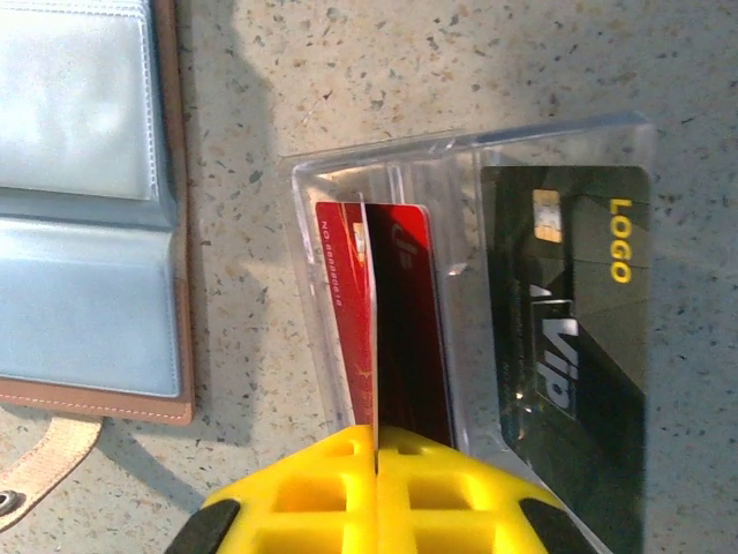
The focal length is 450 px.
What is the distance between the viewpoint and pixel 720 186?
0.429ft

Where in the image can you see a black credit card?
[577, 335]

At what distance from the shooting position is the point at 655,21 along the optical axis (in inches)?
4.74

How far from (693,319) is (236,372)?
0.515 feet

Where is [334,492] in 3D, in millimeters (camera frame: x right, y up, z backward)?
(-6, -33, -71)

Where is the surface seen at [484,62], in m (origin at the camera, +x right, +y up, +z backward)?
(0.033, 0.062, -0.128)

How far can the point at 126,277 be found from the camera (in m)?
0.150

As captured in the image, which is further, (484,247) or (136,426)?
(136,426)

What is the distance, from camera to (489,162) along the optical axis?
0.134 meters

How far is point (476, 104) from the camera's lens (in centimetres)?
13.2

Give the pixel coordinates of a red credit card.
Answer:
(371,312)

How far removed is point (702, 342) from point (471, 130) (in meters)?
0.102

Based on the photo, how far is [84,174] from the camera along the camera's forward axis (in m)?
0.139

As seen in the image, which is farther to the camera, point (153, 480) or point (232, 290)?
point (153, 480)

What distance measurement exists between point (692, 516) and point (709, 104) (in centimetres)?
14.4

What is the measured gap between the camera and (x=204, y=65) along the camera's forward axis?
0.137 m

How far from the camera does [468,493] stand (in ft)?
0.229

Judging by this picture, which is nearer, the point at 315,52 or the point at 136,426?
the point at 315,52

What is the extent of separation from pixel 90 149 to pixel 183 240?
38mm

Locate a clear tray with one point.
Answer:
(461, 144)
